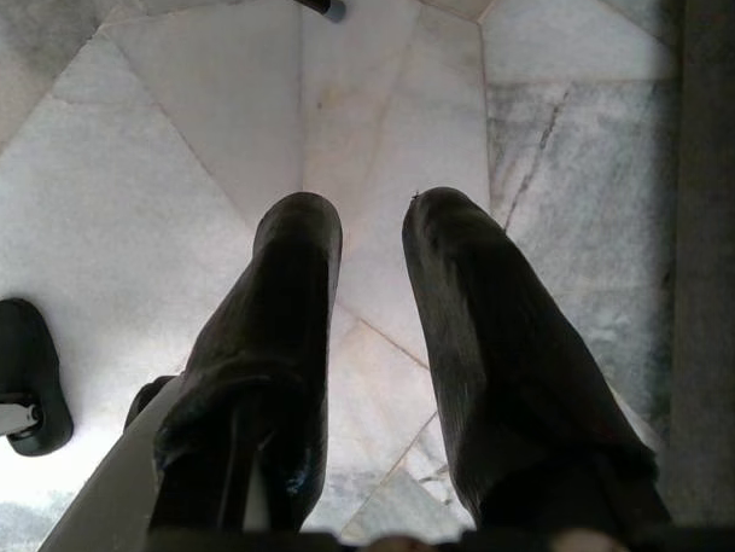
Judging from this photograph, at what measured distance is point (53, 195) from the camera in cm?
59.5

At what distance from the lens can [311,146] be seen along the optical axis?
626 millimetres

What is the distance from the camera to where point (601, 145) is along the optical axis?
26.47 inches

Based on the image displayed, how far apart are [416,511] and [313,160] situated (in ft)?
1.615

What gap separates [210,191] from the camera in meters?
0.614

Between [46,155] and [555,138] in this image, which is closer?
[46,155]

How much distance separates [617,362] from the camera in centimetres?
68.7

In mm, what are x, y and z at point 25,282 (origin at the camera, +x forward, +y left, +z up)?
(596, 419, -7)

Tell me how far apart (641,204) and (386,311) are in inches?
15.10

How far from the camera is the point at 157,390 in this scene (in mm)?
278

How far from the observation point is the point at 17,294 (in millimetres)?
597

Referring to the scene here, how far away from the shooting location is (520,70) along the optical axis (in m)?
0.655

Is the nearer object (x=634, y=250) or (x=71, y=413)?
(x=71, y=413)

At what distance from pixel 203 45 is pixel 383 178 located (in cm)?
27.8

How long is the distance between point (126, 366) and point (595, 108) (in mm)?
704

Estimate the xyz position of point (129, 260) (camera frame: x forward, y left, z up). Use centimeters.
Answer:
(60.8, 29.7, 2.0)

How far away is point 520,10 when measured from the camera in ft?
2.136

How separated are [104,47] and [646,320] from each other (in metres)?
0.796

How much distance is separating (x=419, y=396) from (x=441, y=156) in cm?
31.9

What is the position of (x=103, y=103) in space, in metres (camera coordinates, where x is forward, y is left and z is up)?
(0.597, 0.326, 0.213)

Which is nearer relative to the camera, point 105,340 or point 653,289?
point 105,340
